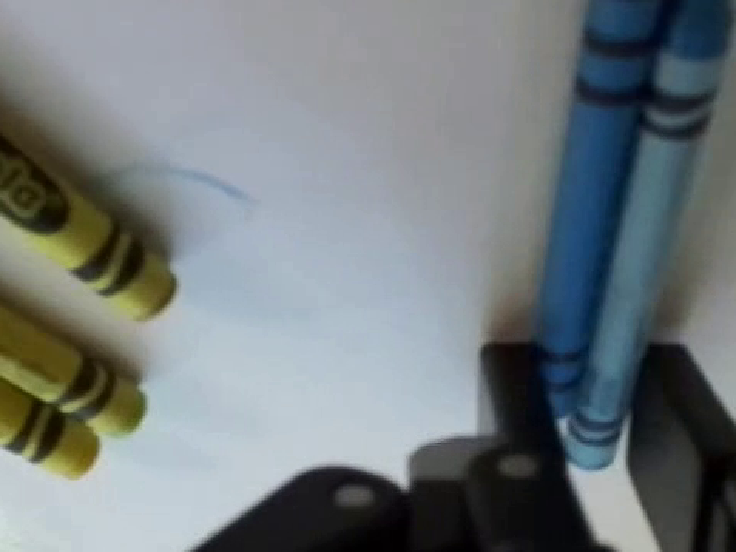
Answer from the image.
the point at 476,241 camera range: 15.3 cm
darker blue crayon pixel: 593,158
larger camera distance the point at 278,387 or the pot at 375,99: not found
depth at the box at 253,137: box not found
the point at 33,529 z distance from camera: 19.9 cm
